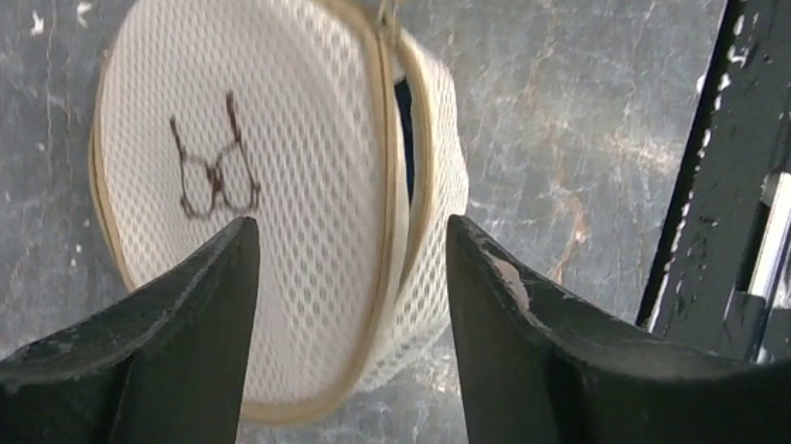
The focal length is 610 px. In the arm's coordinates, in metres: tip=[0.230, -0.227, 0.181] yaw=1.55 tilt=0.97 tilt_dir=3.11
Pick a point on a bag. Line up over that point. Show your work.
Bag: pixel (266, 81)
Where the gripper would land: (349, 227)
Error right in the picture ≈ -0.024 m
Error up in the picture ≈ 0.043 m
Picture right, in the arm's axes = (cos(yaw), sin(yaw)) = (cos(1.55), sin(1.55)) = (0.021, 1.000)
Picture up, in the arm's axes = (-sin(yaw), cos(yaw)) = (-1.000, 0.021)
Move = error right × picture right + error up × picture up = -0.024 × (0.021, 1.000) + 0.043 × (-1.000, 0.021) = (-0.044, -0.023) m
New position = tip + move = (0.230, -0.227) + (-0.044, -0.023) = (0.186, -0.250) m
Distance to move = √((-0.044)² + (-0.023)²) = 0.050 m
Lined up before moving (within 0.02 m)? 0.050 ≥ 0.02, so no
